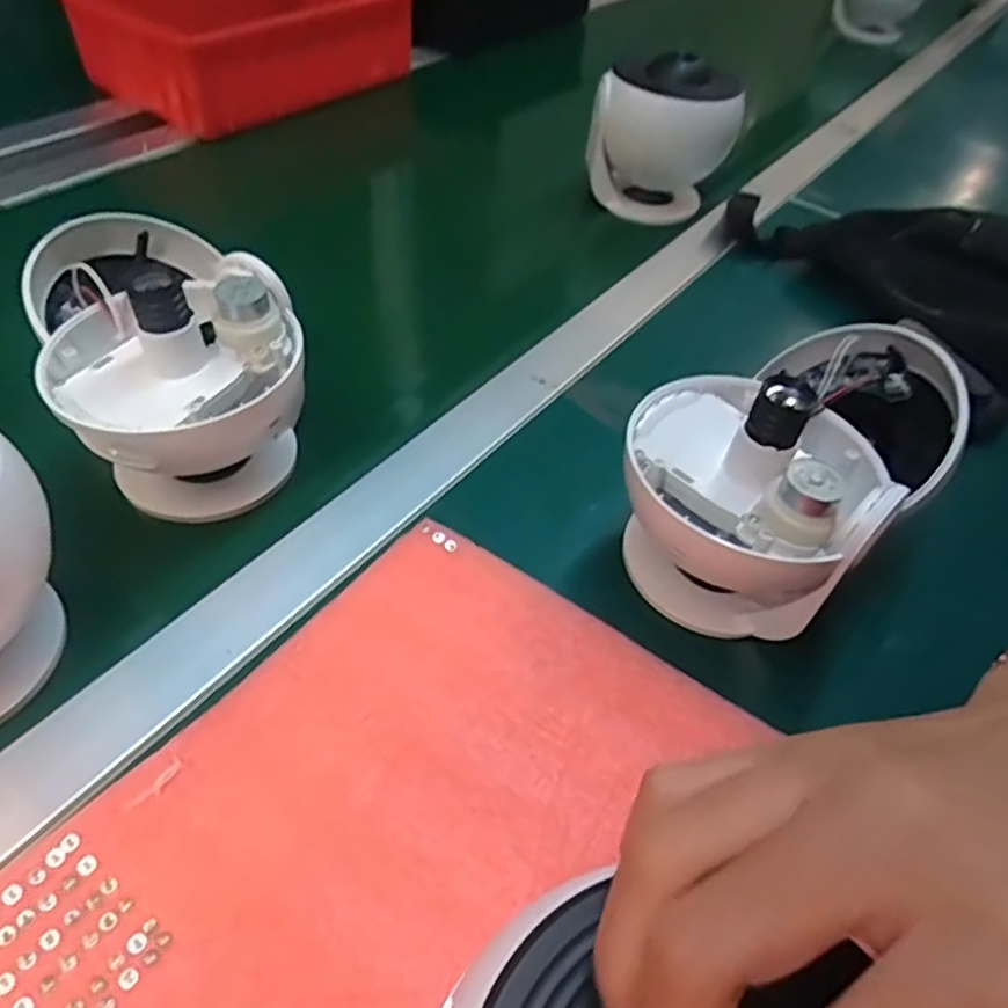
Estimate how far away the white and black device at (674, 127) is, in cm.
62.7
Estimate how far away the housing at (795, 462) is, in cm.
36.7
